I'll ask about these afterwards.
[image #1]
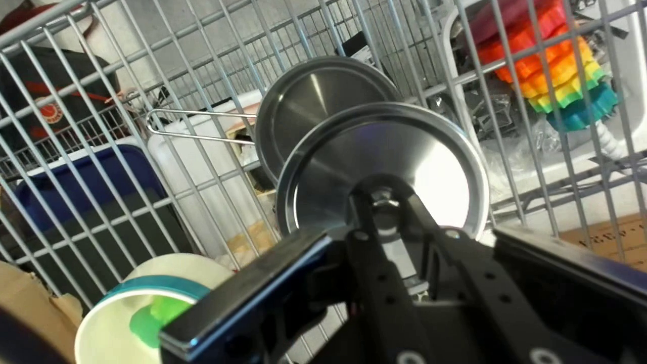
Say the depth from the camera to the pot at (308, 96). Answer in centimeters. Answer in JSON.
{"value_cm": 24.8}
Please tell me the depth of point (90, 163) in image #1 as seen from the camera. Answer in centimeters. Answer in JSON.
{"value_cm": 69.6}
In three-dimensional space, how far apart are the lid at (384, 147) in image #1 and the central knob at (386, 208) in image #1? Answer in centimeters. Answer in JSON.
{"value_cm": 3.2}
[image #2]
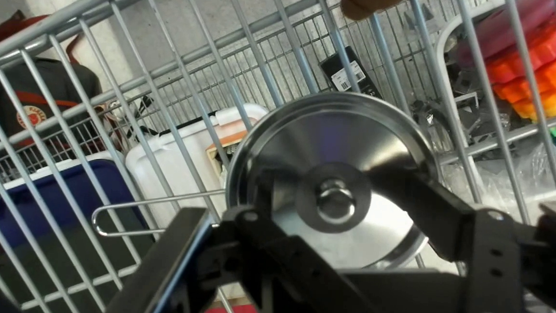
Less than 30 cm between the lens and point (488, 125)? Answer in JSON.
{"value": false}
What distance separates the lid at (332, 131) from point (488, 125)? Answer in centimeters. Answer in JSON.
{"value_cm": 55.2}
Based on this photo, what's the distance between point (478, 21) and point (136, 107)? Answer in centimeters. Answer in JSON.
{"value_cm": 78.1}
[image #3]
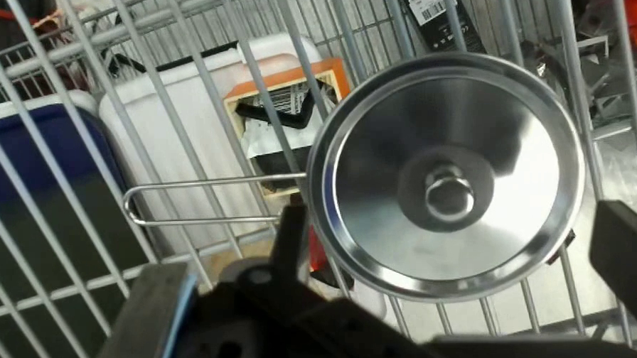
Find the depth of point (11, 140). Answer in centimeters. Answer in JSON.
{"value_cm": 67.0}
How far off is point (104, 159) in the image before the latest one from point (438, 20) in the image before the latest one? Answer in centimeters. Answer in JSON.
{"value_cm": 67.8}
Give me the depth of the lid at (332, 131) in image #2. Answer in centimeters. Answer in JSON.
{"value_cm": 17.8}
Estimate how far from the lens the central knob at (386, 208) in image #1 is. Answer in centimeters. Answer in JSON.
{"value_cm": 17.2}
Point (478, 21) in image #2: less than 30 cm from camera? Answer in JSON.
{"value": false}
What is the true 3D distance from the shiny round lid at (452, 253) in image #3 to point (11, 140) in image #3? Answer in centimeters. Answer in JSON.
{"value_cm": 63.2}
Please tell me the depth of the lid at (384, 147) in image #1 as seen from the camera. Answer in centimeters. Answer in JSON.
{"value_cm": 18.4}
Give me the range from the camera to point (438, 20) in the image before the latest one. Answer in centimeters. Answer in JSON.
{"value_cm": 67.5}
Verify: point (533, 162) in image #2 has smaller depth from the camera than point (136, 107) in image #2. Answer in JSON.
{"value": true}
